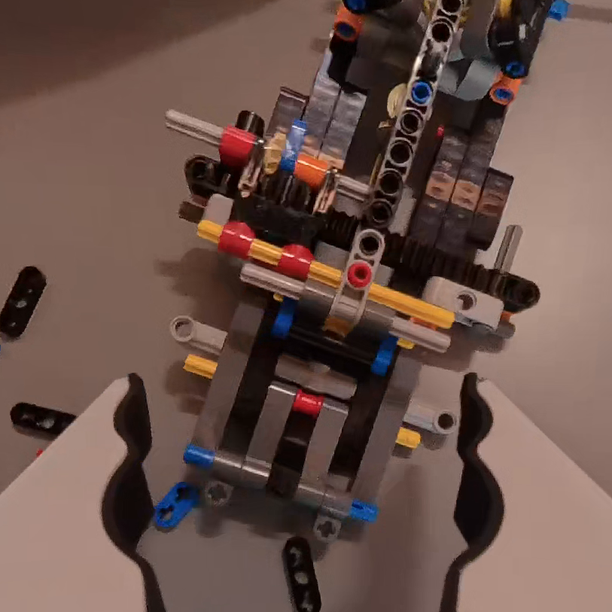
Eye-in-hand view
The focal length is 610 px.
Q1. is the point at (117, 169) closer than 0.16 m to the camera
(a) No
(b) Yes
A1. a

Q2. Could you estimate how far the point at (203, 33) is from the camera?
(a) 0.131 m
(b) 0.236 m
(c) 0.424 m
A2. b

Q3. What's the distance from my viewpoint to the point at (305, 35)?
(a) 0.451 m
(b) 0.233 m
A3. b

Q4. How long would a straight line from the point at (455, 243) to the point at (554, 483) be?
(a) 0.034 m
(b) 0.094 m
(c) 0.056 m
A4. b

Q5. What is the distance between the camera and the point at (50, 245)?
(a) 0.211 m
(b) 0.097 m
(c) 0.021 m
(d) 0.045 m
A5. a

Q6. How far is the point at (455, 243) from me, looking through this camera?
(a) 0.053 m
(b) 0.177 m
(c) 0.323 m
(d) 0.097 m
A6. b

